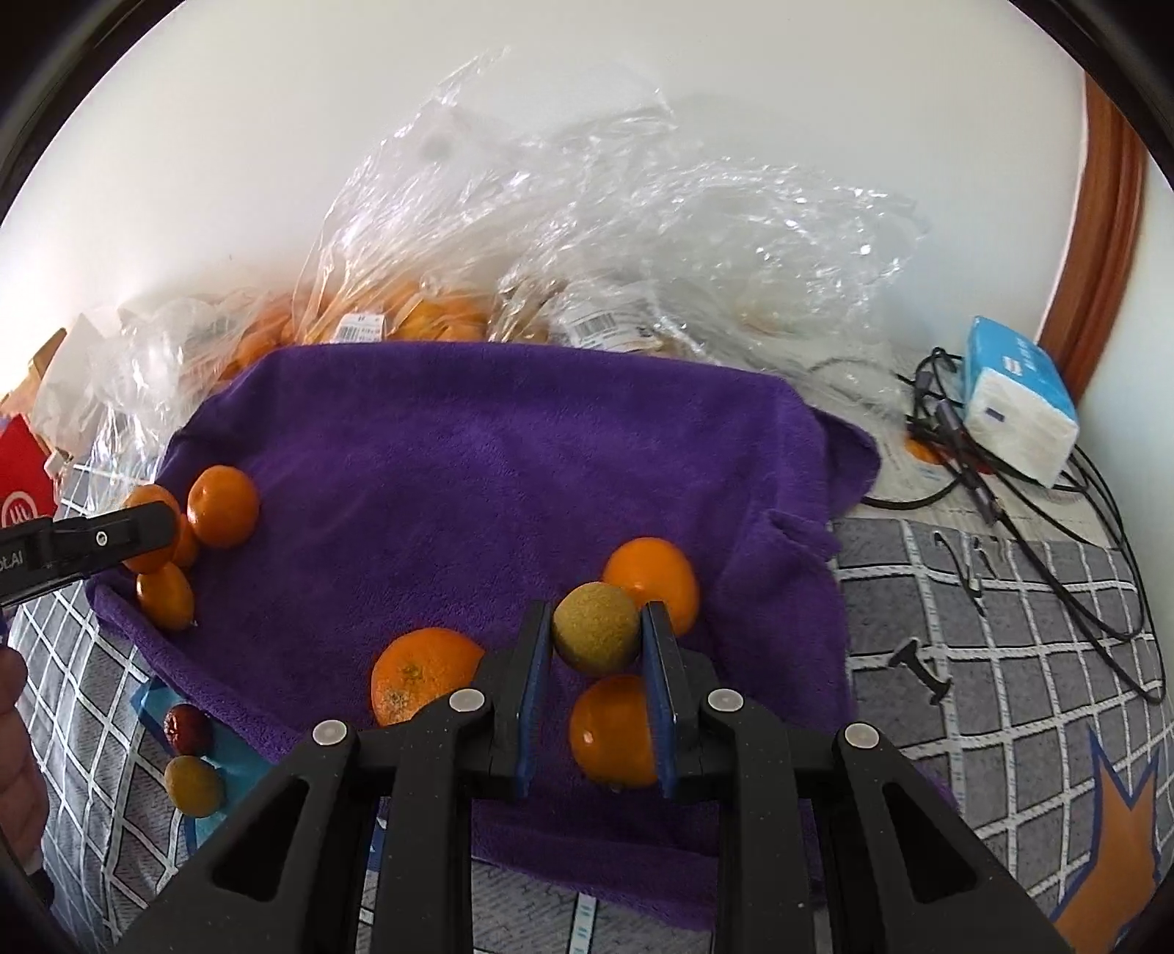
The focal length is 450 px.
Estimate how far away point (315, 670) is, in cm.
14.0
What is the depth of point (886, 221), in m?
0.194
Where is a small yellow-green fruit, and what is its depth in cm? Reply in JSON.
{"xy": [596, 637], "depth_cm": 10.7}
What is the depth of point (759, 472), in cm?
18.6
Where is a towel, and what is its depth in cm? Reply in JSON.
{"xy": [513, 439], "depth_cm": 21.8}
